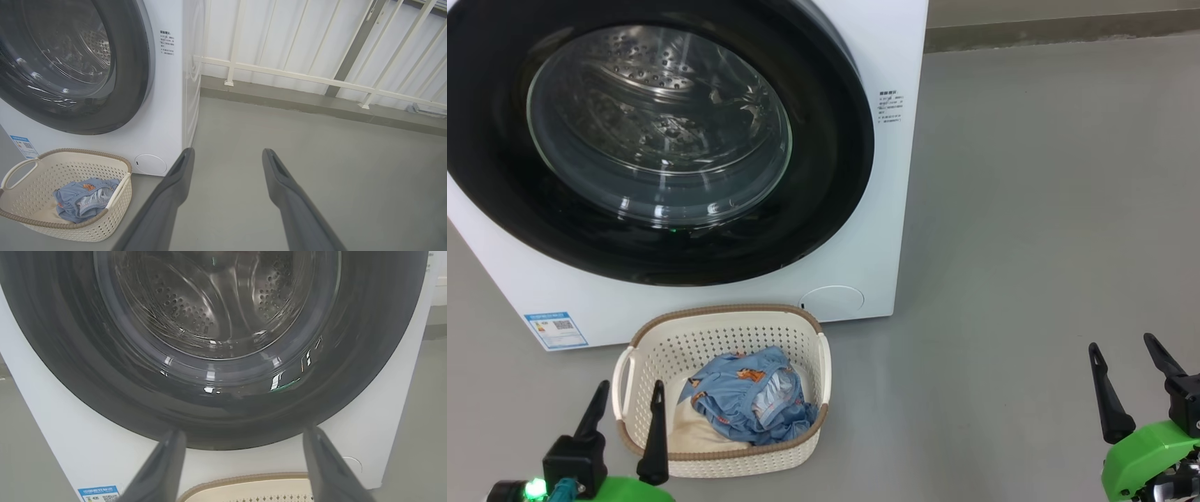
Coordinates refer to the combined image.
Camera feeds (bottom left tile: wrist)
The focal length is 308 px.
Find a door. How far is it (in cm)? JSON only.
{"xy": [42, 320], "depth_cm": 33.9}
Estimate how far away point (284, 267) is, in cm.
41.1
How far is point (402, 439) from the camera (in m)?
0.75
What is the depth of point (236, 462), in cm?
51.9
